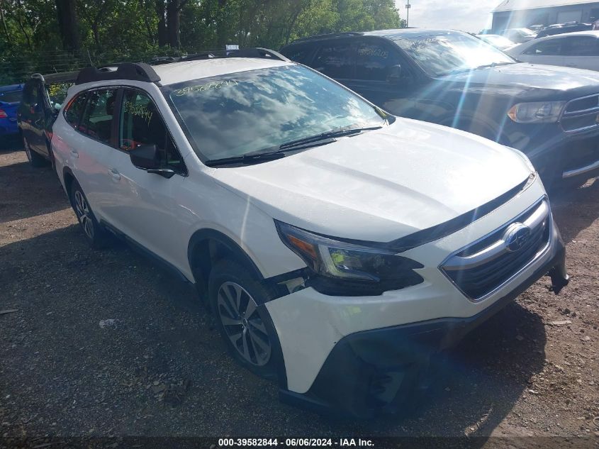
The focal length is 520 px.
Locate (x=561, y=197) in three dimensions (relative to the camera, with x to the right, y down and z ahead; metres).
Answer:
(2.86, -0.29, 5.69)

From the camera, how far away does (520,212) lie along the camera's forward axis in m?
2.85

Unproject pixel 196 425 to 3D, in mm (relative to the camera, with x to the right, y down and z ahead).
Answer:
(-563, 1104, 2859)

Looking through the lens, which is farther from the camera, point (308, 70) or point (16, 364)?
point (308, 70)

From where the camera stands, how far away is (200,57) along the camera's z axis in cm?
476

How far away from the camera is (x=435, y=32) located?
677 cm

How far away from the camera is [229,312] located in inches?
125

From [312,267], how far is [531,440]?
1.37 meters

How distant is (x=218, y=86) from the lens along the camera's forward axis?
387cm

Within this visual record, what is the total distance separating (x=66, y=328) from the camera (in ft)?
13.1

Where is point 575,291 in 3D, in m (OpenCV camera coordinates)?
(2.02, 0.49, 3.80)

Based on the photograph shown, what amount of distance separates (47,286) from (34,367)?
1.36 meters

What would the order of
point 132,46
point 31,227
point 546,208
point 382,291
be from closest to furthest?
point 382,291 → point 546,208 → point 31,227 → point 132,46

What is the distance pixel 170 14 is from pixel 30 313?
1693 centimetres

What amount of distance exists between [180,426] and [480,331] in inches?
76.9

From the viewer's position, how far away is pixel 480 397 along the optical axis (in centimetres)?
286

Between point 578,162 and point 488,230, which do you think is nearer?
point 488,230

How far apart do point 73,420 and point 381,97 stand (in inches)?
187

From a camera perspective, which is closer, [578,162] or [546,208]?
[546,208]

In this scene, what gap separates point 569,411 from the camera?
8.90 ft

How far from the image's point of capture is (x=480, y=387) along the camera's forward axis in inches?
115

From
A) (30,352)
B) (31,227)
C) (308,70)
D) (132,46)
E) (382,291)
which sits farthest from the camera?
(132,46)

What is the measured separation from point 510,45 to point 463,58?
53.6ft
